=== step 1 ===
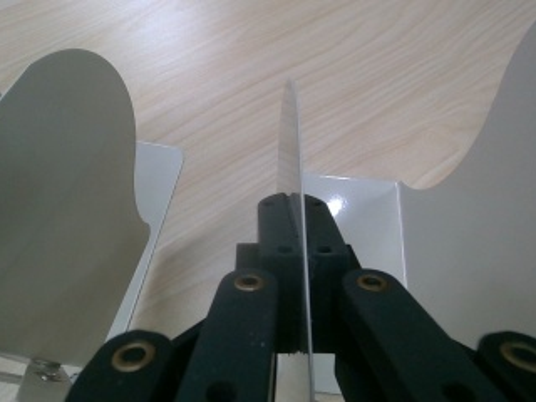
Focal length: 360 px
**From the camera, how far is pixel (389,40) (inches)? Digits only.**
12.9

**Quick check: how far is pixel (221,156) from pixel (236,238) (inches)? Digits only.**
2.5

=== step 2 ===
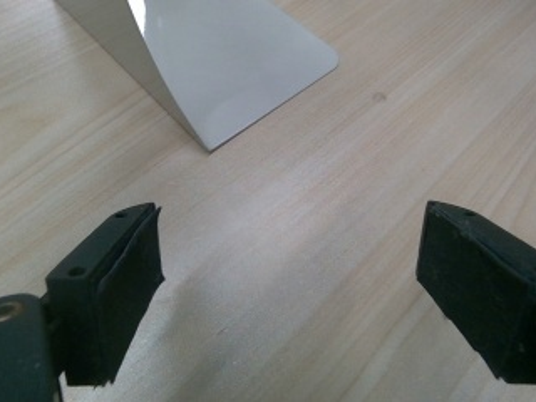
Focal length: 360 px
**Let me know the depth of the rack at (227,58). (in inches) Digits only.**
6.8

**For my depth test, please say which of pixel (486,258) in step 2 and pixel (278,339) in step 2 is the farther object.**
pixel (278,339) in step 2

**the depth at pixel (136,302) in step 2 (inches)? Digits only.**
3.2

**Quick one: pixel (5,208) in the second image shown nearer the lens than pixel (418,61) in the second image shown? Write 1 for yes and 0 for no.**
1

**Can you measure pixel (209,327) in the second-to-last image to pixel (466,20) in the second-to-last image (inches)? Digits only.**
15.6

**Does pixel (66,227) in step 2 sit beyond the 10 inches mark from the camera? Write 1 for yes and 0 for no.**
0

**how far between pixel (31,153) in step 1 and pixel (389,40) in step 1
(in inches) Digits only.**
12.6

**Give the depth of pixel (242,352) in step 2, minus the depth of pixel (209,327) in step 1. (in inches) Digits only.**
2.1

